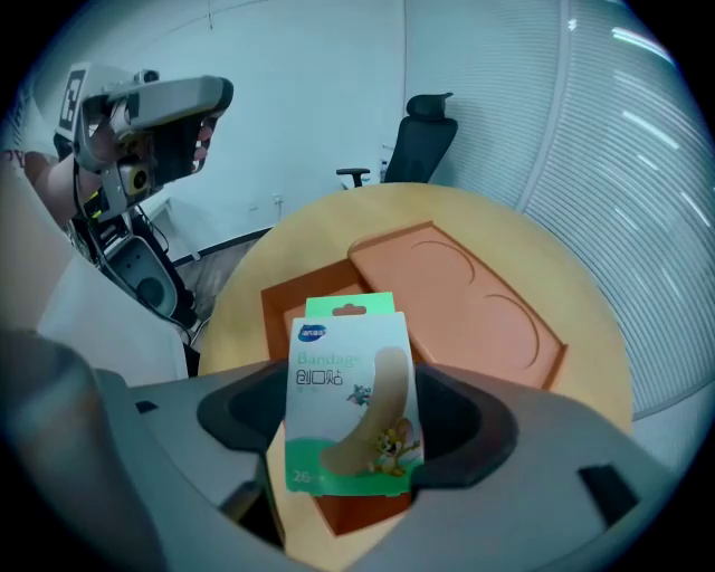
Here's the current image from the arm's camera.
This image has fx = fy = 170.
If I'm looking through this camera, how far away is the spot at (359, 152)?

1.41 m.

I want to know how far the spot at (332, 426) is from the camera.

0.06 m.

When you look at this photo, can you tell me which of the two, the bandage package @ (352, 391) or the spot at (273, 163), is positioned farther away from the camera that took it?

The spot at (273, 163).

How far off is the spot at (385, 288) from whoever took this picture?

0.18 m.

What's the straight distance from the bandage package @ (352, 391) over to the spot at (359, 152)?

1.88 m.

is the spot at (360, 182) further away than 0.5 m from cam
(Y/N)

Y.

